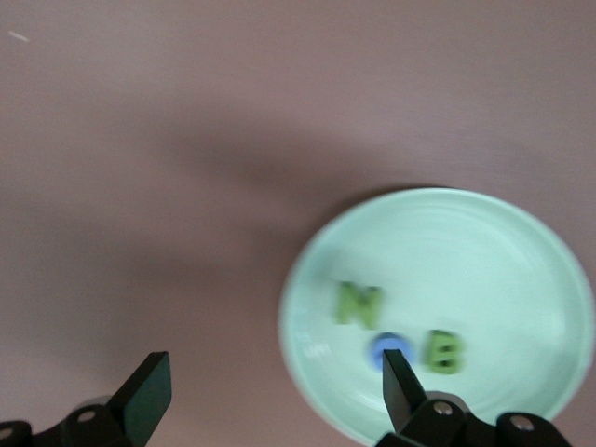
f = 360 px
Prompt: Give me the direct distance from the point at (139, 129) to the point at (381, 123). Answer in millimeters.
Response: 176 mm

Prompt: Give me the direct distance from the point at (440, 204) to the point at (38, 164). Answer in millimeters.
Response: 307 mm

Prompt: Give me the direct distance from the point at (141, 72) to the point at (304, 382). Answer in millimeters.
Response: 254 mm

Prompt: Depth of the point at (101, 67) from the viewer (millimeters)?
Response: 262 mm

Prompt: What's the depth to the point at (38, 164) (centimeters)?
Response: 28.6 cm

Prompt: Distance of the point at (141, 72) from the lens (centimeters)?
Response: 25.8 cm

